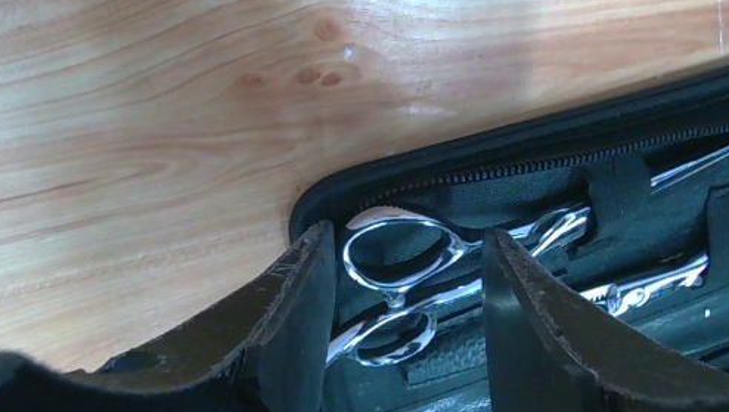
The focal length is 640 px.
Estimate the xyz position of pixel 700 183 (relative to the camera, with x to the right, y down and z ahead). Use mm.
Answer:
(100, -6, 182)

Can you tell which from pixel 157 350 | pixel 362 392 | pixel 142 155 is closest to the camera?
pixel 157 350

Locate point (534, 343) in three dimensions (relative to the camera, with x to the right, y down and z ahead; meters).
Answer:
(0.023, 0.018, 0.085)

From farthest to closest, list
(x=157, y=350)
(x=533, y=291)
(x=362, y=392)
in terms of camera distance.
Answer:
(x=362, y=392)
(x=533, y=291)
(x=157, y=350)

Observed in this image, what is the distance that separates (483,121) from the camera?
0.157 metres

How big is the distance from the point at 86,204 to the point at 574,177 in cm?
11.6

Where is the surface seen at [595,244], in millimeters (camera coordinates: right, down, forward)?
(68, 11, 183)

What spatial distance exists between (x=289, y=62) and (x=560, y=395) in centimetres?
8.9

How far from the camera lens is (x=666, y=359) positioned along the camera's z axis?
76 mm

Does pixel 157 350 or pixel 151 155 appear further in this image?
pixel 151 155

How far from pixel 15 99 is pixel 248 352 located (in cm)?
7.7

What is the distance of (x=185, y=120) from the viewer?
13.5cm

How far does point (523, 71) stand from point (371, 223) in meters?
0.052

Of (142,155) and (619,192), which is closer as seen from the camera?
(142,155)

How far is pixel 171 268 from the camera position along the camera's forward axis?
156mm

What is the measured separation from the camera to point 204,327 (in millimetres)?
90

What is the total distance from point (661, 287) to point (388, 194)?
0.345 ft

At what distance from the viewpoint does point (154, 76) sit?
0.127 metres

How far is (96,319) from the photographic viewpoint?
0.159 meters

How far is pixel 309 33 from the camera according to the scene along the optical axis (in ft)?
0.430

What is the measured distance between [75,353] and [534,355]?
4.79 inches

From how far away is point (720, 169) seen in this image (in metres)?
0.180

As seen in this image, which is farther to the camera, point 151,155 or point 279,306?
point 151,155
